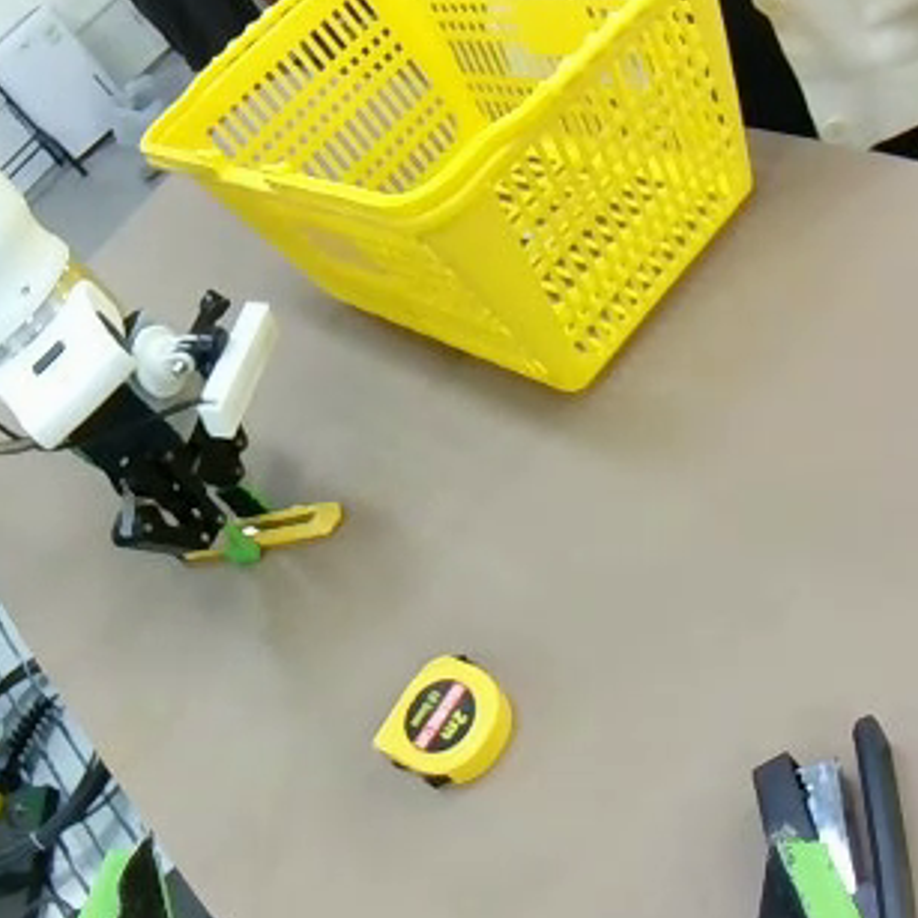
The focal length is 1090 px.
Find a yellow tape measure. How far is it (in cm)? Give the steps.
Position in the image: (447, 728)
Opposite edges: (421, 772), (483, 673)
Apparent size = √((483 − 421)² + (772 − 673)²) = 117 px
Real size ≈ 5.6 cm
Depth = focal length × real size ÷ apparent size = 1090 × 5.6 ÷ 117 = 52.2 cm
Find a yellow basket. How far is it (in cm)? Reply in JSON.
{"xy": [494, 52], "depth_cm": 74.2}
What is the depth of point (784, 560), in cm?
49.7
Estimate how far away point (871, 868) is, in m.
0.375
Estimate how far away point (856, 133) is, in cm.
71.3
